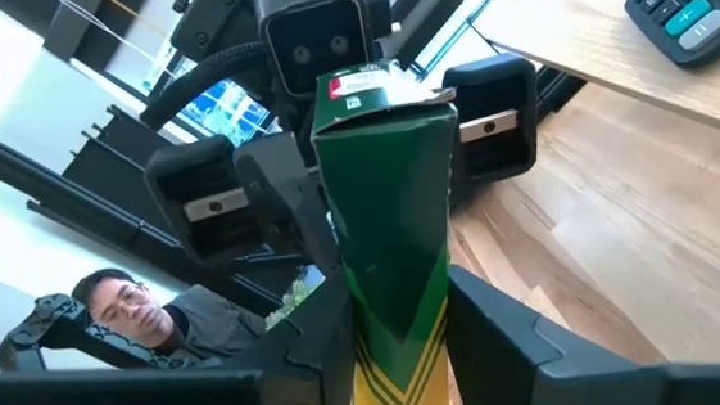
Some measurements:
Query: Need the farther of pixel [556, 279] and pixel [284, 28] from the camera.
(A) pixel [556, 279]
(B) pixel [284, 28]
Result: (A) pixel [556, 279]
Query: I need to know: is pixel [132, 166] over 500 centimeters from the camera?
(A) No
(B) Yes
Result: (A) No
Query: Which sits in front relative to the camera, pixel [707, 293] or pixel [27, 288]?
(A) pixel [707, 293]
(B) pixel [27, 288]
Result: (A) pixel [707, 293]
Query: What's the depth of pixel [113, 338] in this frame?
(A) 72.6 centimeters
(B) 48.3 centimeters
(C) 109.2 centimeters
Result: (A) 72.6 centimeters
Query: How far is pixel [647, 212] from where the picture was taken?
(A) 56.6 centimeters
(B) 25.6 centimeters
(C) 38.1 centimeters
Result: (C) 38.1 centimeters
